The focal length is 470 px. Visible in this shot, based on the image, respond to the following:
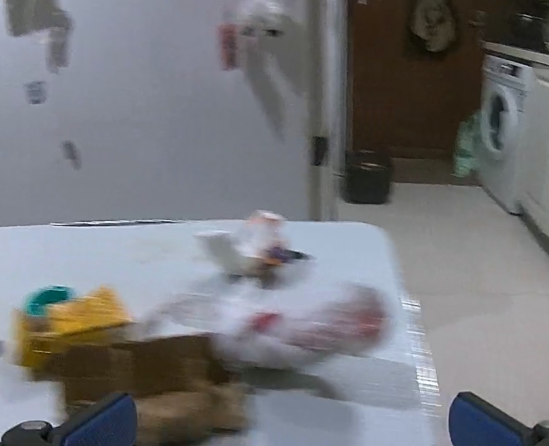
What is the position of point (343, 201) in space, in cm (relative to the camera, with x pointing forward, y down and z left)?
(255.5, -11.9, -37.3)

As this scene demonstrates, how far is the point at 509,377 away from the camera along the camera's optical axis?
1.271 m

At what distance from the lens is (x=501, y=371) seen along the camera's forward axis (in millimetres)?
1302

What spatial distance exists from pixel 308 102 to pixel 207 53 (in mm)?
244

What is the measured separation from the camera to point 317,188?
3.640 ft

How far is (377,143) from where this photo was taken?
3.076 m

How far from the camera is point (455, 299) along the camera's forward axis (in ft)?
5.500

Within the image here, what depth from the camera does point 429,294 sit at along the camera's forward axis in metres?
1.720

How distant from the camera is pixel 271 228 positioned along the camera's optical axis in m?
0.445

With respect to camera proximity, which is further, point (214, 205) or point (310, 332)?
point (214, 205)

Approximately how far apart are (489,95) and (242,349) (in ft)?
8.801

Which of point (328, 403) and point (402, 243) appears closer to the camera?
point (328, 403)

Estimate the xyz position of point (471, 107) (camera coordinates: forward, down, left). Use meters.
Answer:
(2.919, -0.804, -1.295)

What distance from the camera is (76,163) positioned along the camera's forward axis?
43.64 inches

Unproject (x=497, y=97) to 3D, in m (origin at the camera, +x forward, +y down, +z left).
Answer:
(2.411, -0.745, -1.243)

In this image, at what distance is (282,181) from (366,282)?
2.226 feet

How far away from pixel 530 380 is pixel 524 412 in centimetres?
14.7

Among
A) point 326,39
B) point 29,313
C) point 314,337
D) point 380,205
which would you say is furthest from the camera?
point 380,205

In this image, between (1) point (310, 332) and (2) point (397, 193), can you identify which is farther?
(2) point (397, 193)

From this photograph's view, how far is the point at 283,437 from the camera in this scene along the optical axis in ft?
0.884

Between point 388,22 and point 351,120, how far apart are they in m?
0.694

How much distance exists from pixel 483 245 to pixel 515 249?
15.9 cm

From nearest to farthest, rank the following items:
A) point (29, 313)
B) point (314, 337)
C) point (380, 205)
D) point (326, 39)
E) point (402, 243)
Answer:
point (314, 337) → point (29, 313) → point (326, 39) → point (402, 243) → point (380, 205)
